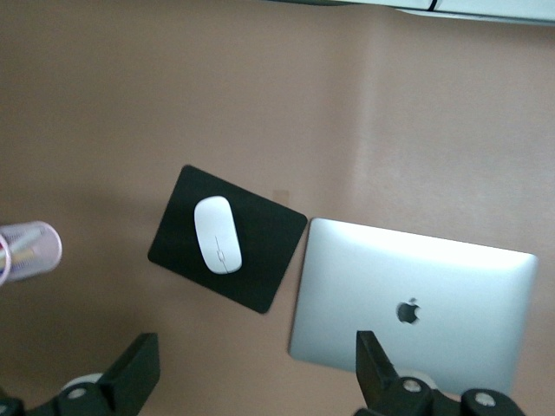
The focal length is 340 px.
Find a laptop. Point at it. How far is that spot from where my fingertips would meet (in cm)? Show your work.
Where the fingertips would meet: at (259, 338), depth ≈ 16.4 cm
Laptop: at (442, 302), depth ≈ 46.3 cm
Forward = object depth - fingertip depth = 46.3 - 16.4 = 29.9 cm
Right of the fingertips ≈ 23.6 cm
Down from the fingertips ≈ 6.4 cm
Distance = √(forward² + right² + down²) = √(29.9² + 23.6² + 6.4²) = 38.6 cm
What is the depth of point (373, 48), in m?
0.467
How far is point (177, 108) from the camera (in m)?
0.510
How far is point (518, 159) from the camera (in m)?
0.447
